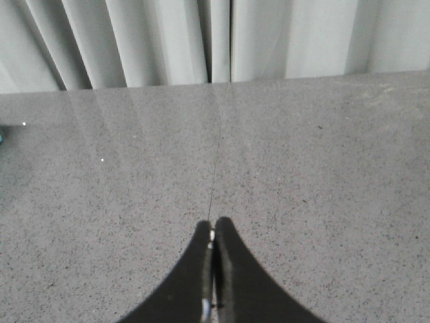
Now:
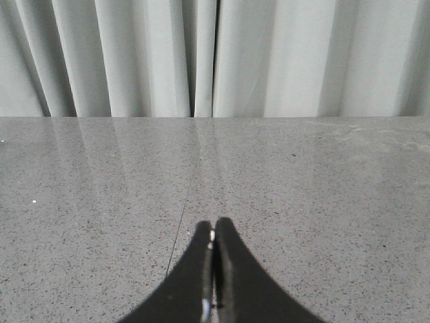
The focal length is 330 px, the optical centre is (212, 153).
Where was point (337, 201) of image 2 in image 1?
[367, 184]
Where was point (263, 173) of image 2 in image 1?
[289, 153]
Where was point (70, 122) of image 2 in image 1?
[87, 97]
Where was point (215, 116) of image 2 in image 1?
[234, 81]
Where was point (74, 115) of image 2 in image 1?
[89, 87]
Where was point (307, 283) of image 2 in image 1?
[338, 283]
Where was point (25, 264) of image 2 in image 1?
[67, 267]
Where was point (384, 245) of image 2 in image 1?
[417, 237]
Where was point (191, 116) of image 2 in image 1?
[209, 81]
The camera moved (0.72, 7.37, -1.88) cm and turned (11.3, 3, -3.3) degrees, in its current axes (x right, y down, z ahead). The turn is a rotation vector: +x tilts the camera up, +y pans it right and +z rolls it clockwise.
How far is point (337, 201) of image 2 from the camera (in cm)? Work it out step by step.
Same point in image 1: (367, 184)
Lens distortion: small
Corrected for the turn = (367, 184) rotated by (-11.3, -3, 3.3) degrees = (348, 259)
Parallax in y = 259 - 201 = 58 px
Pixels from centre = 259 - 153 = 106 px
Depth = (focal length * move down - pixels from centre * move ahead) / parallax = (330 * 7.37 - 106 * (-1.88)) / 58 = (2432.1 - (-199.28)) / 58 = 2631.38 / 58 = 45.4 cm
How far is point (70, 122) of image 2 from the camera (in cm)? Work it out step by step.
Same point in image 1: (87, 97)
Lens distortion: small
Corrected for the turn = (87, 97) rotated by (-11.3, -3, 3.3) degrees = (71, 154)
Parallax in y = 154 - 122 = 32 px
Pixels from centre = 154 - 153 = 1 px
Depth = (focal length * move down - pixels from centre * move ahead) / parallax = (330 * 7.37 - 1 * (-1.88)) / 32 = (2432.1 - (-1.88)) / 32 = 2433.98 / 32 = 76.1 cm
